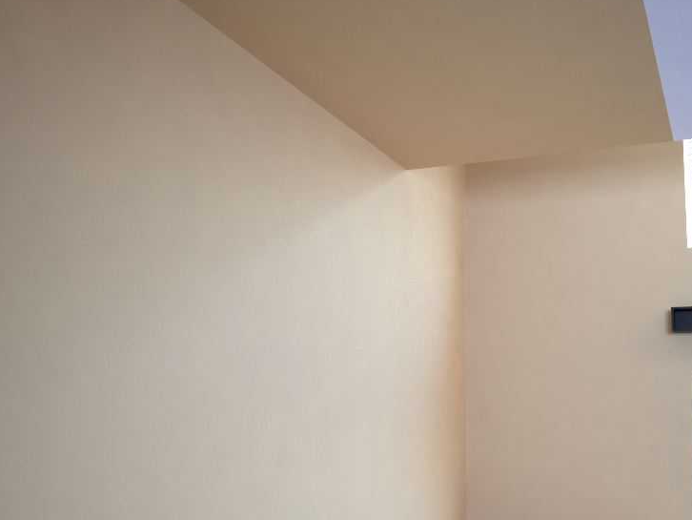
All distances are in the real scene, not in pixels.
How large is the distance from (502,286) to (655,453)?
2.09m

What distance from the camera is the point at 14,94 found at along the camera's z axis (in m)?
3.21

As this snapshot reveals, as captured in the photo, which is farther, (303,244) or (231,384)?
(303,244)

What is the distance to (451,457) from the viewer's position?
7648 millimetres

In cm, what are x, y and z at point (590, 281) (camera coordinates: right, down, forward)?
(230, 21, 786)

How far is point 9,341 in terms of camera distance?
3091 mm

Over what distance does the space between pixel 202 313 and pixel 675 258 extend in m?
5.02

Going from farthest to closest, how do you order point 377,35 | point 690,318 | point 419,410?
point 690,318
point 419,410
point 377,35

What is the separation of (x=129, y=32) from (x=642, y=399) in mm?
5628

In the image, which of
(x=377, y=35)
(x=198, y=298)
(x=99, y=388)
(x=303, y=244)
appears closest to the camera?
(x=99, y=388)

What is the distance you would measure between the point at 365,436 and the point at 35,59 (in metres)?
3.54

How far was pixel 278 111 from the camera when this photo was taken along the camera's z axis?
5065 millimetres

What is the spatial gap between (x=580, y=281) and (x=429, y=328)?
65.0 inches

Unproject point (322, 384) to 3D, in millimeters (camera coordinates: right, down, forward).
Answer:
(-148, 796, 5357)

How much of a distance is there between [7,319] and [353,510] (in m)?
3.22

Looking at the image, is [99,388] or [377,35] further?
[377,35]

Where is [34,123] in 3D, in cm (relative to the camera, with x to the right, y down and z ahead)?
(-118, -52, 329)

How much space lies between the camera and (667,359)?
294 inches

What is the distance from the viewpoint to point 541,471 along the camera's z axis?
7756 millimetres

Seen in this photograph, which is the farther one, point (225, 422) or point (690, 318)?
point (690, 318)

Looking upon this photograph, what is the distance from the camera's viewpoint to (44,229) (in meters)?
3.29

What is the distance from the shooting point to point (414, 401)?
685 centimetres

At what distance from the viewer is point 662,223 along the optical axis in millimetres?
7679
